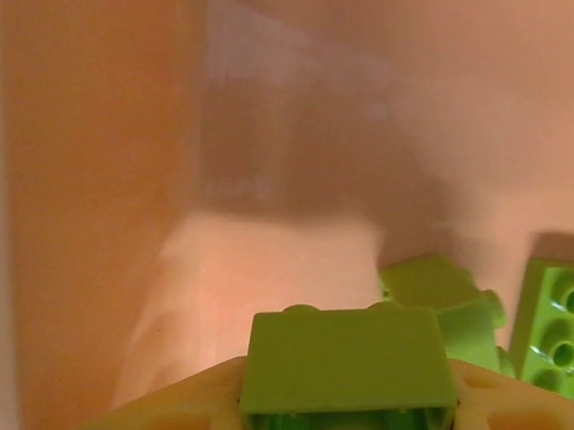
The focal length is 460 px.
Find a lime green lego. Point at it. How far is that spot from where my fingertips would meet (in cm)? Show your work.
Where the fingertips would meet: at (347, 382), depth ≈ 9.4 cm
Lime green lego: at (347, 408), depth ≈ 6.5 cm
Ahead = object depth - fingertip depth = 6.5 - 9.4 = -2.9 cm
Right of the fingertips ≈ -0.1 cm
Down from the fingertips ≈ -0.7 cm
Straight-line distance = sqrt(ahead^2 + right^2 + down^2) = sqrt((-2.9)^2 + (-0.1)^2 + (-0.7)^2) = 3.0 cm
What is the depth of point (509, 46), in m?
0.123
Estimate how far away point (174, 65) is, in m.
0.110
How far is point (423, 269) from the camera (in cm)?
12.4
